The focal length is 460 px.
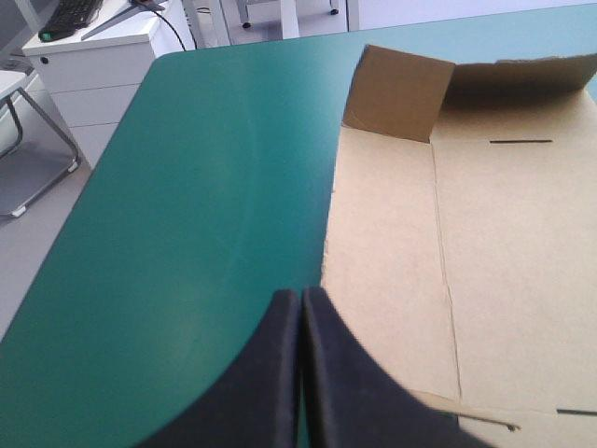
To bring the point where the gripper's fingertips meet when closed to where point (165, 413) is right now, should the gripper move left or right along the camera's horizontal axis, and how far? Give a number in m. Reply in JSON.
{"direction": "left", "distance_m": 0.095}

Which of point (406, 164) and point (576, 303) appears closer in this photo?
point (576, 303)

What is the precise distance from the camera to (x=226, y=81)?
676 mm

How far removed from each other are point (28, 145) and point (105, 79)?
88.9 cm

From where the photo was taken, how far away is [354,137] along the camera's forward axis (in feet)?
1.64

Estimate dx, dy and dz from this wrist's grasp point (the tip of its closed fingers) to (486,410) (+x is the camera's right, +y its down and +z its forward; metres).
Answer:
(0.124, 0.106, 0.186)

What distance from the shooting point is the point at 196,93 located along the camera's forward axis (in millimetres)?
663

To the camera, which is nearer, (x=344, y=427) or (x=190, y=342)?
(x=344, y=427)

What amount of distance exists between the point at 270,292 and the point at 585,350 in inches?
9.25

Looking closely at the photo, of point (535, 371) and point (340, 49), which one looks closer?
point (535, 371)

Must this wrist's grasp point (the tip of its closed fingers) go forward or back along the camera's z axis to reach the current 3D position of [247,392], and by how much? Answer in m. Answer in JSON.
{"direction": "back", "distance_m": 0.048}

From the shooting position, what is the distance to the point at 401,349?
0.34 metres

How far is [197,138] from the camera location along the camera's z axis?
579 mm

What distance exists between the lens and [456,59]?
631mm

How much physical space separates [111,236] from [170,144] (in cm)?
15.4

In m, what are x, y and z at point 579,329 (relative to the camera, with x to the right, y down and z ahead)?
(0.205, 0.092, 0.336)

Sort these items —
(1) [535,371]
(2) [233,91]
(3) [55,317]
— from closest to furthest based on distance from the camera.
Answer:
(1) [535,371] → (3) [55,317] → (2) [233,91]

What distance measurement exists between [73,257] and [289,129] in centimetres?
27.8

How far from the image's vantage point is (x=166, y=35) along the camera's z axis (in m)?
1.54

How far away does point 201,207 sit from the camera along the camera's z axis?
48.5 centimetres

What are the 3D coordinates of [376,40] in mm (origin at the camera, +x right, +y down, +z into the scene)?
(124, -244, 705)

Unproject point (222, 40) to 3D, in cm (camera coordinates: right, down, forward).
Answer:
(-39.4, -87.7, 252.8)

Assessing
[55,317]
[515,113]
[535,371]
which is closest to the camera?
[535,371]

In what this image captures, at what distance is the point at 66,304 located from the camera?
1.372 feet

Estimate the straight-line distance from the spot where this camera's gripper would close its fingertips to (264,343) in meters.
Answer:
0.03

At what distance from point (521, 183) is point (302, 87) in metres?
0.31

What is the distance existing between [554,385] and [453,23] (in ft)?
1.85
